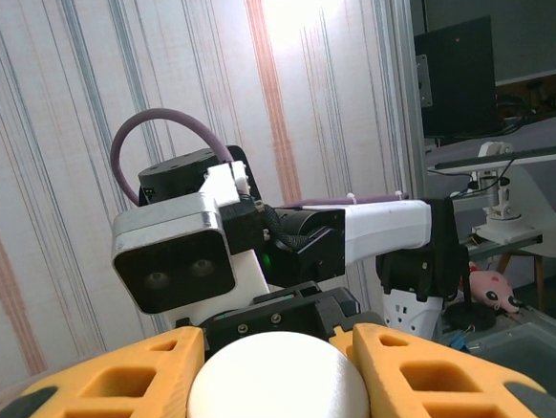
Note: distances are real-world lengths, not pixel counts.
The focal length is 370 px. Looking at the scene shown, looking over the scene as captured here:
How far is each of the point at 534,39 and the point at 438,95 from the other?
7.881 ft

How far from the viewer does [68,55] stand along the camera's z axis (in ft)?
1.923

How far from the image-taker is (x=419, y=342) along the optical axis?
7.9 cm

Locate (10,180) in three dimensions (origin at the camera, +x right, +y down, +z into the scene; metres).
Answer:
(-0.442, -0.047, 0.600)

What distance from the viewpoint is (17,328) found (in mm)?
645

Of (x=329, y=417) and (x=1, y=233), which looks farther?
(x=1, y=233)

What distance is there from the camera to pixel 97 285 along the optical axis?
66.3 cm

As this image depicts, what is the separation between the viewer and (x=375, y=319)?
158mm

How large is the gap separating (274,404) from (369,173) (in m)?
0.702

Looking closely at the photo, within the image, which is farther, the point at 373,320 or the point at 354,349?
the point at 373,320

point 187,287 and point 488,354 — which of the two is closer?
point 187,287

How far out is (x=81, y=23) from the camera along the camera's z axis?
0.582 m

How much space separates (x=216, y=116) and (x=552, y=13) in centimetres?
297.4

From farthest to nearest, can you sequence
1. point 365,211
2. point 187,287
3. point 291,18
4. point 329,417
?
point 291,18, point 365,211, point 187,287, point 329,417

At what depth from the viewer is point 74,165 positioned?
2.032 ft

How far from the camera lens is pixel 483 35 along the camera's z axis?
0.740m

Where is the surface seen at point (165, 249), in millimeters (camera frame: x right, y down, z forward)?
(-42, 15, 138)

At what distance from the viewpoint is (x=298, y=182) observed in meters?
0.713

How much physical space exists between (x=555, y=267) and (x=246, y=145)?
2.603m

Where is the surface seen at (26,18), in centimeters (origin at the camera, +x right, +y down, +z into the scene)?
(-39.2, -29.6, 56.4)

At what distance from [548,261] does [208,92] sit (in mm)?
2618

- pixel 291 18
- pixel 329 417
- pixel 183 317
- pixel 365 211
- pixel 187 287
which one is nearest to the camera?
pixel 329 417

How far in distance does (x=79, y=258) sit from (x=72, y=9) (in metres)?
0.411
